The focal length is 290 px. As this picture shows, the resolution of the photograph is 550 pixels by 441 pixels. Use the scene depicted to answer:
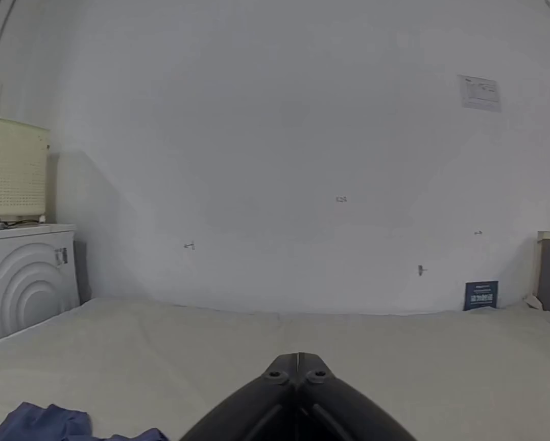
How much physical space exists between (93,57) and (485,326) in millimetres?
2310

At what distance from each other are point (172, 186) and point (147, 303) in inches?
20.41

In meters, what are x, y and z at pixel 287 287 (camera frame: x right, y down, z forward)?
(0.051, 0.273, 1.167)

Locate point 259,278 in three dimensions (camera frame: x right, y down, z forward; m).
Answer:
(-0.065, 0.239, 1.184)

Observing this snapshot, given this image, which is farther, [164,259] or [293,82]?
[164,259]

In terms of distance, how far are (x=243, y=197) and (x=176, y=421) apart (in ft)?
2.912

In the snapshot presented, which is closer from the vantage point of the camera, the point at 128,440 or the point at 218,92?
the point at 128,440

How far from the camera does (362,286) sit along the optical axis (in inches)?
44.20

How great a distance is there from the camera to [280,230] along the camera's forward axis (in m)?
1.171

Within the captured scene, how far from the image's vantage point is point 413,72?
1.076 metres

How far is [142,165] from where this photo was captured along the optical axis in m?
1.269

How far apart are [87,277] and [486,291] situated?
6.434 feet

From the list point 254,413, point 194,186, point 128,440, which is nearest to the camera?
point 254,413

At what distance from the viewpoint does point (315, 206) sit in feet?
3.771

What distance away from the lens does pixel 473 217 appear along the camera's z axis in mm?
1049

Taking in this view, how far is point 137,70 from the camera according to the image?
1.271 meters

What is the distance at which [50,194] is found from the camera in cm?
138.1

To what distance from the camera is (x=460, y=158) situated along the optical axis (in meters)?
1.054

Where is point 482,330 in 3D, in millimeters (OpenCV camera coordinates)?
(706, 377, 781)

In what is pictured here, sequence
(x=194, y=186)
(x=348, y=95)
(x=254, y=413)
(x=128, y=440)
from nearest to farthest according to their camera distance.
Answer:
(x=254, y=413), (x=128, y=440), (x=348, y=95), (x=194, y=186)

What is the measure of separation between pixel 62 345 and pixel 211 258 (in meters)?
0.691

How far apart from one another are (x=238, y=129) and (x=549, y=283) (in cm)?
148.3

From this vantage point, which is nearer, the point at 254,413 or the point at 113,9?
the point at 254,413
